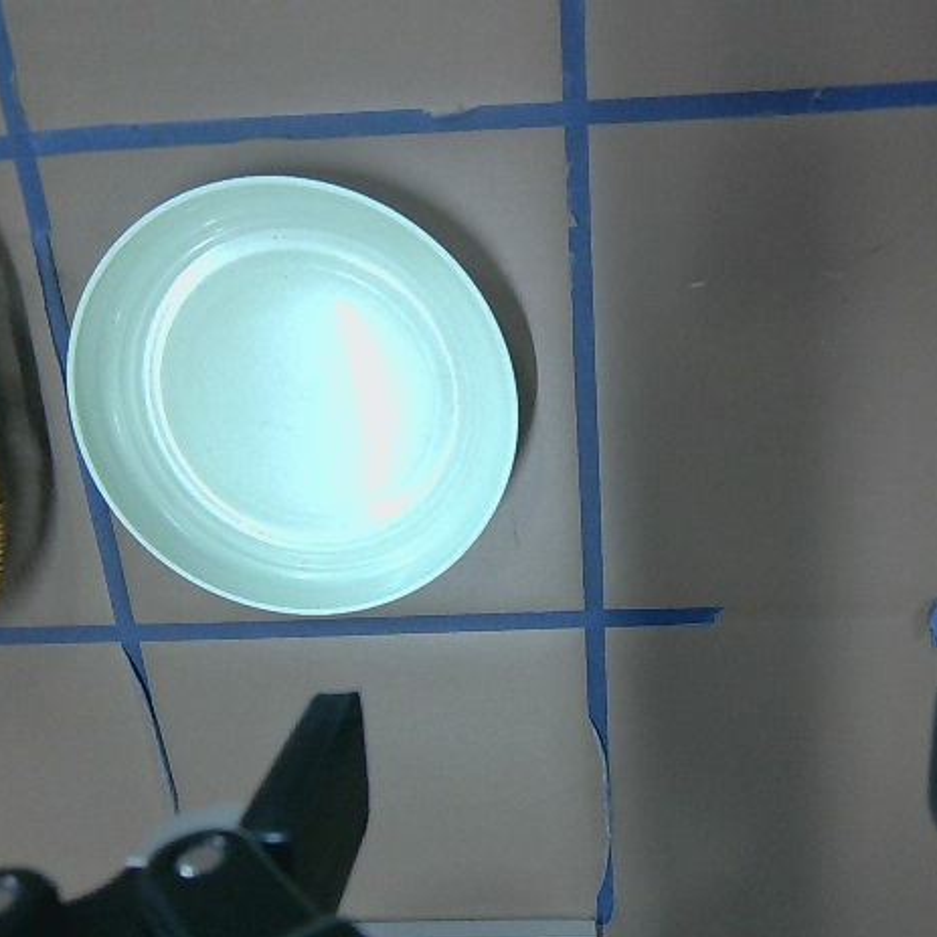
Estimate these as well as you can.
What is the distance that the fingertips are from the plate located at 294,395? 0.318m.
